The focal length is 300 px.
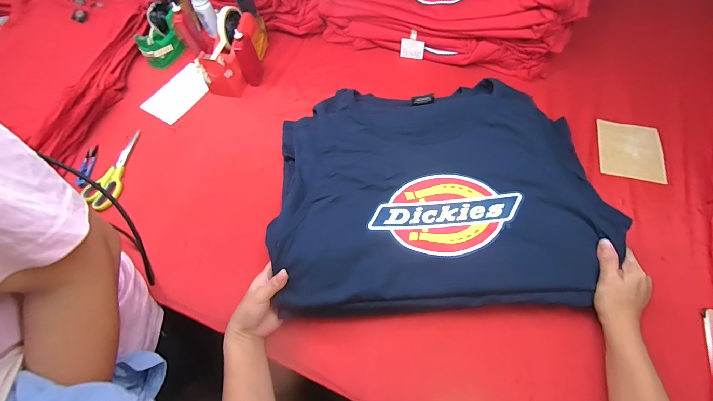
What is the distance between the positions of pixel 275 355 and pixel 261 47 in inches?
26.71

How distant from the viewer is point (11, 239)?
24.6cm

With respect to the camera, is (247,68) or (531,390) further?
(247,68)

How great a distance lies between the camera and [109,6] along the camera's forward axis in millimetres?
859

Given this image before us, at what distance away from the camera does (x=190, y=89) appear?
0.71 m

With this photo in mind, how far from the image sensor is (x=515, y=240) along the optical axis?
0.45 m

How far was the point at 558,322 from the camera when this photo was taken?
1.457ft

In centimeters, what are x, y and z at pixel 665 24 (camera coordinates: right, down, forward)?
(69.1, -39.4, 67.7)

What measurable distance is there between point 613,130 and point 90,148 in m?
1.08

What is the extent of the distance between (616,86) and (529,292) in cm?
49.6

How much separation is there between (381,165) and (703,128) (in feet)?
2.05

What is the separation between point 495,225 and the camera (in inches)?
18.24

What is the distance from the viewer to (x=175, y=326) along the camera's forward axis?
1.775 ft

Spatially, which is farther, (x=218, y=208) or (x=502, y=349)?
(x=218, y=208)

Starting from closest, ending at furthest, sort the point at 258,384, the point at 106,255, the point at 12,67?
the point at 106,255
the point at 258,384
the point at 12,67

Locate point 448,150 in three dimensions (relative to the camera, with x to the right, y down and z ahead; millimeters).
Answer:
(153, -83, 507)

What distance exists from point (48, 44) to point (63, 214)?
83.0 cm

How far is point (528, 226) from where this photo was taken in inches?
17.77

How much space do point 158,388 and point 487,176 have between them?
0.59 m

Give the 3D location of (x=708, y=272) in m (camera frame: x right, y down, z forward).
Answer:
(0.530, 0.109, 0.457)

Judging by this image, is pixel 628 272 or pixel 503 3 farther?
pixel 503 3

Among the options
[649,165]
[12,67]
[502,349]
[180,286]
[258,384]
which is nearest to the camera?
[258,384]

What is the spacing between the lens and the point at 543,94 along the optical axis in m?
0.64
